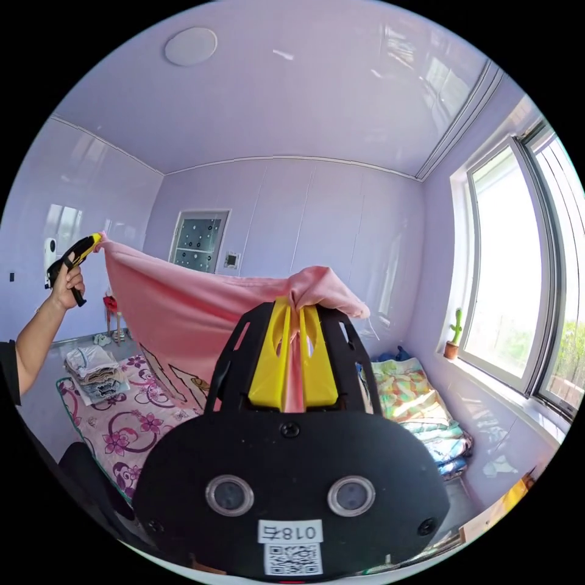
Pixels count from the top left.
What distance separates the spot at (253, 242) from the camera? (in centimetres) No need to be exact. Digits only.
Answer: 190
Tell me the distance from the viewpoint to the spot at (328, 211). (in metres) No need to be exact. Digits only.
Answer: 1.70
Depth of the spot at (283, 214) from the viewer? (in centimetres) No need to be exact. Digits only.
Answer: 180
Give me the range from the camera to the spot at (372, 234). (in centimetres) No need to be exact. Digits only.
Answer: 163
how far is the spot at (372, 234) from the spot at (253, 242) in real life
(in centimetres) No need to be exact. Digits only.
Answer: 133
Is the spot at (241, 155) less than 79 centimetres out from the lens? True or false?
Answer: false
